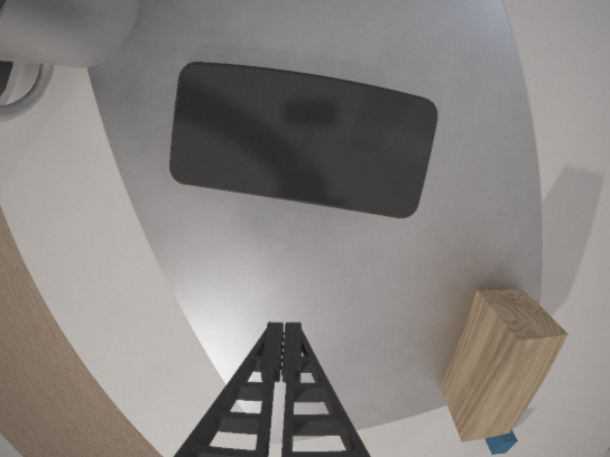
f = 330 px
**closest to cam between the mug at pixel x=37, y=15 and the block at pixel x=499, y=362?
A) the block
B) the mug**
B

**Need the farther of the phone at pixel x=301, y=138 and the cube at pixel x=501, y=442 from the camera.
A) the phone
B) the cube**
B

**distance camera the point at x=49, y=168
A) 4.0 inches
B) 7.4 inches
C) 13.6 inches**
B

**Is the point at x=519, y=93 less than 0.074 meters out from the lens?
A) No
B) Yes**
A

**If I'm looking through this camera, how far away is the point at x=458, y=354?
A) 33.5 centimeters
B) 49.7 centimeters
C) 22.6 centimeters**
C

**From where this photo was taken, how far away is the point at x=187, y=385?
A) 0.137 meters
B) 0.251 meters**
B

